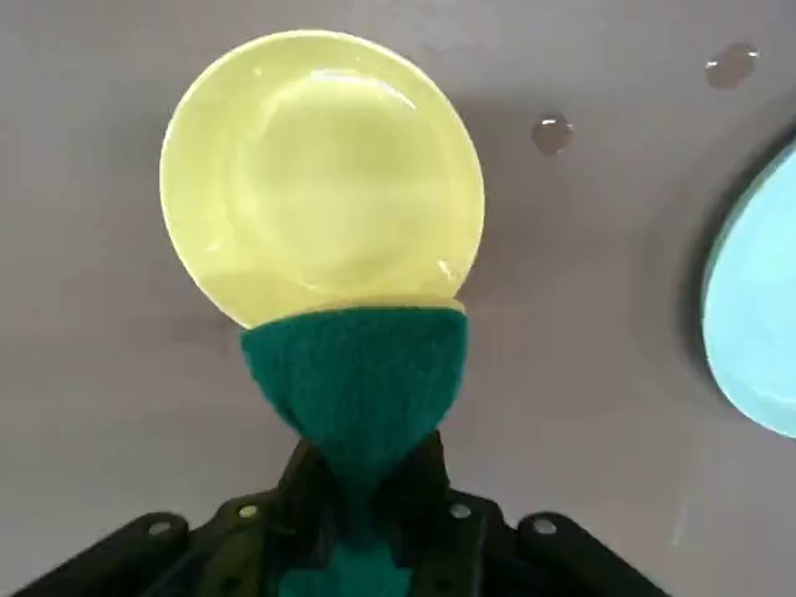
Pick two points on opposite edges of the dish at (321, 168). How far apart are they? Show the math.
Physical size ≈ 11.5 cm
Edge pixels: (162, 195), (474, 148)
Size in the image = sqrt((474 - 162)^2 + (195 - 148)^2) = 316 px
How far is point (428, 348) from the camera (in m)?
0.131
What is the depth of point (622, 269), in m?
0.232
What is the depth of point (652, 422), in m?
0.269
